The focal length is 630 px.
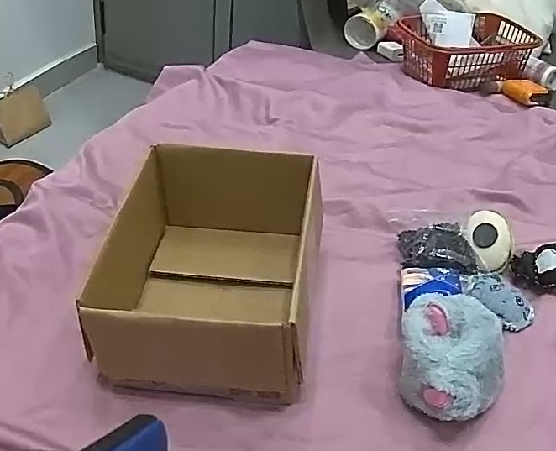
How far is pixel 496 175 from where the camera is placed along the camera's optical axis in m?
0.68

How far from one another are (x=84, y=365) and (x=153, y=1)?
54.93 inches

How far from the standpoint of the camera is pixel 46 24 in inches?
64.26

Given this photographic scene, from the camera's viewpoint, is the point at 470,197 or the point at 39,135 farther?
the point at 39,135

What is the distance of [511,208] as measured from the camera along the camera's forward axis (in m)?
0.63

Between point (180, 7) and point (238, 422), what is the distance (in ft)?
4.62

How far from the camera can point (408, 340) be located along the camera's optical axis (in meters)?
0.43

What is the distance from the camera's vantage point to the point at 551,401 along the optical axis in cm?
43.6

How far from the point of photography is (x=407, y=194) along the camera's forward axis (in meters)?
0.63

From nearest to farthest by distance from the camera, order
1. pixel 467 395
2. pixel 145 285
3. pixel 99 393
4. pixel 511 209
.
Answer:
pixel 467 395 < pixel 99 393 < pixel 145 285 < pixel 511 209

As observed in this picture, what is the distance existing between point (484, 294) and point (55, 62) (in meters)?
1.57

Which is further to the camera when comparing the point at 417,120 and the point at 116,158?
the point at 417,120

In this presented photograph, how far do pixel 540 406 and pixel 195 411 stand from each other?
0.859ft

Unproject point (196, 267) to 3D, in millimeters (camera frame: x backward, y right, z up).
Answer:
(-562, -74, -37)

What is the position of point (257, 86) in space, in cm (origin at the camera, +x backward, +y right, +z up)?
(-80.4, -2.9, 18.1)

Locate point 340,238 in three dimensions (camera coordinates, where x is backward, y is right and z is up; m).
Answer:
(-0.595, 0.059, -0.013)

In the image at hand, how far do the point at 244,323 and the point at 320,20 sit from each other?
72.7 centimetres

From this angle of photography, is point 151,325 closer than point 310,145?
Yes

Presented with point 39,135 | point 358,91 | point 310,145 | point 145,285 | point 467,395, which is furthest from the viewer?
point 39,135

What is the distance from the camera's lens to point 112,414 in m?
0.45

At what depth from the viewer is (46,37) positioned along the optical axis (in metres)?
1.65

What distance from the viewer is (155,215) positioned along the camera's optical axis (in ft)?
1.88

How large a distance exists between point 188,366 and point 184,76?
1.524 ft
